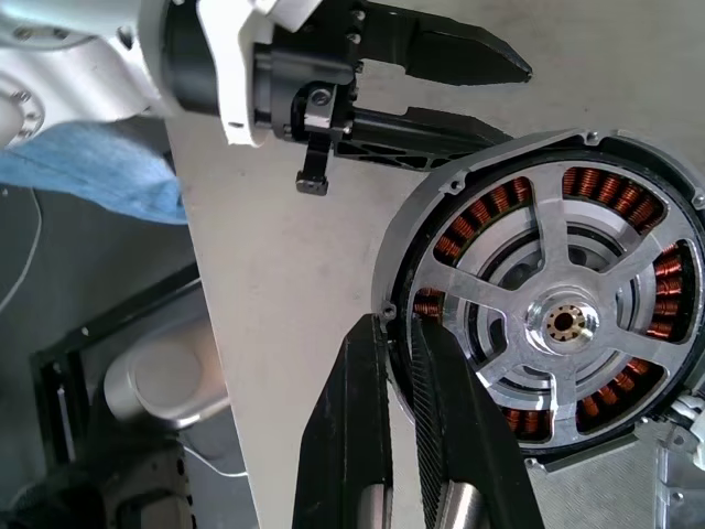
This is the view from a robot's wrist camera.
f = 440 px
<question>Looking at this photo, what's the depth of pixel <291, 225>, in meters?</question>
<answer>0.222 meters</answer>
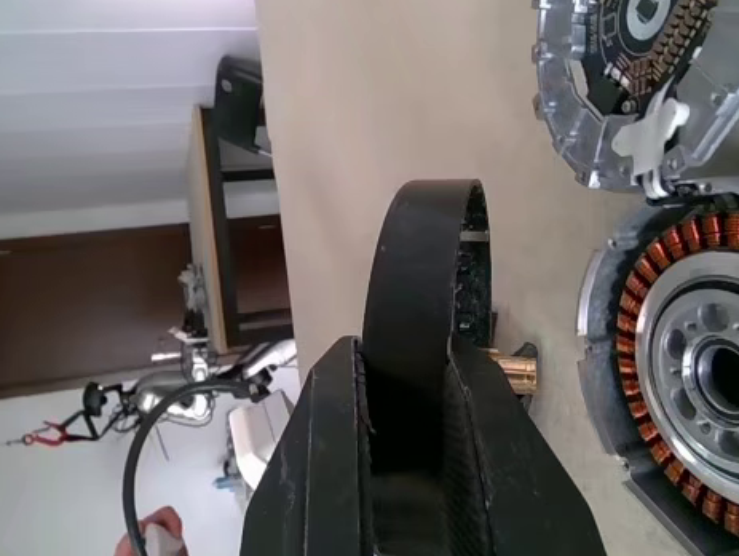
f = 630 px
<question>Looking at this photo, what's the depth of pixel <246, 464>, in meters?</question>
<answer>0.258 meters</answer>
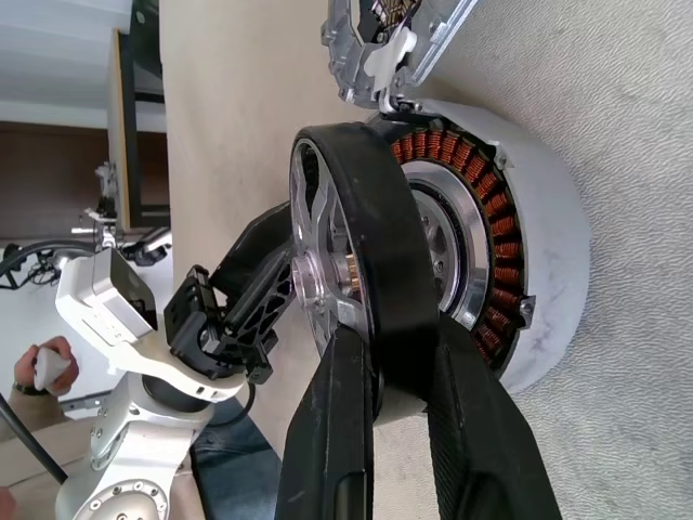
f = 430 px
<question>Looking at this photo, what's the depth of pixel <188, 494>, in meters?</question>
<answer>0.531 meters</answer>
